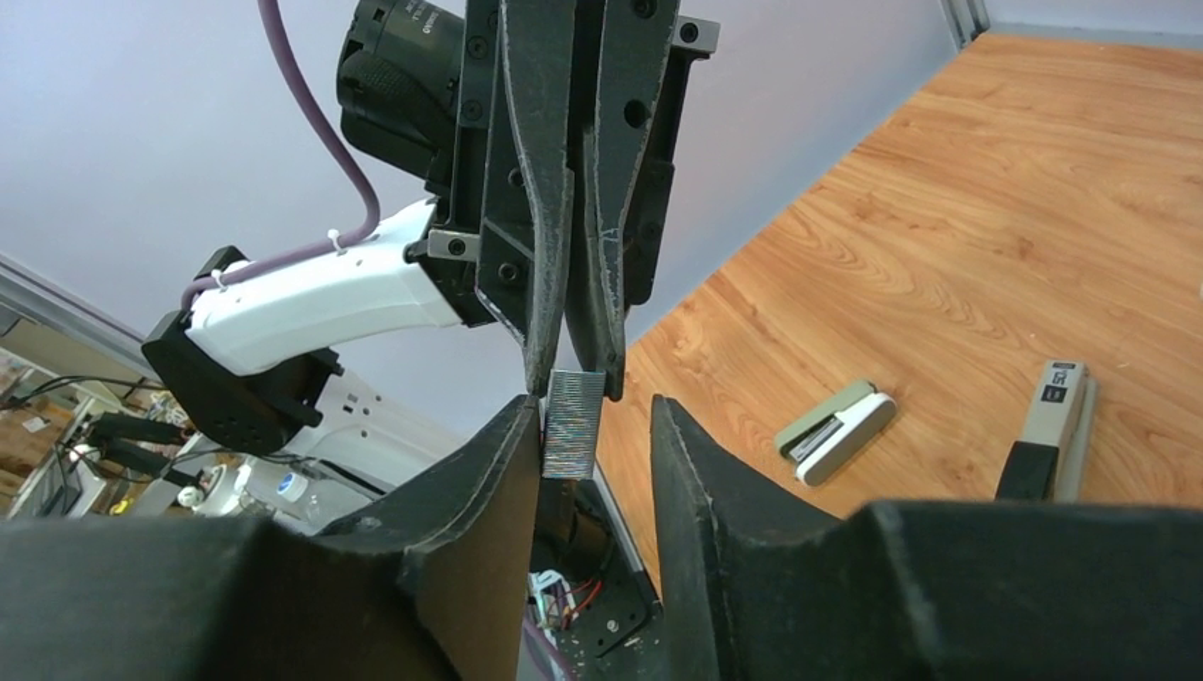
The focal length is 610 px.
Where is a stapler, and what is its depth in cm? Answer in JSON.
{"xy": [824, 439], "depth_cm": 53.0}
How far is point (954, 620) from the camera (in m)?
0.030
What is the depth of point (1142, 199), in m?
0.506
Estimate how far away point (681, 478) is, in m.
0.091
